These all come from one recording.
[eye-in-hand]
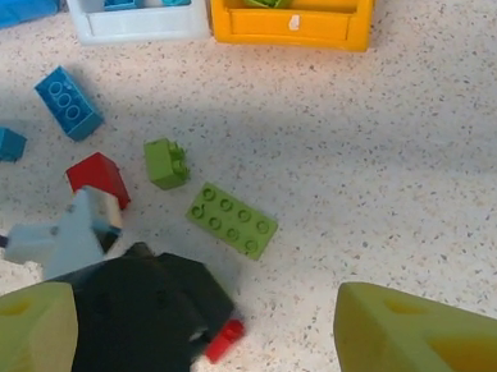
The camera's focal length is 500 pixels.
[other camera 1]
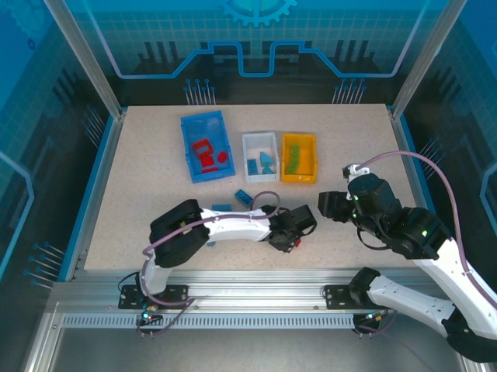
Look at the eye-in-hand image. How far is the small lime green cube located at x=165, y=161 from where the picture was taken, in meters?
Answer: 0.38
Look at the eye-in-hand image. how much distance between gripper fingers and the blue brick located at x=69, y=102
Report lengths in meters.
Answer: 0.36
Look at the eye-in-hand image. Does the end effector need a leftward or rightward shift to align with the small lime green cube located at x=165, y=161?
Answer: left
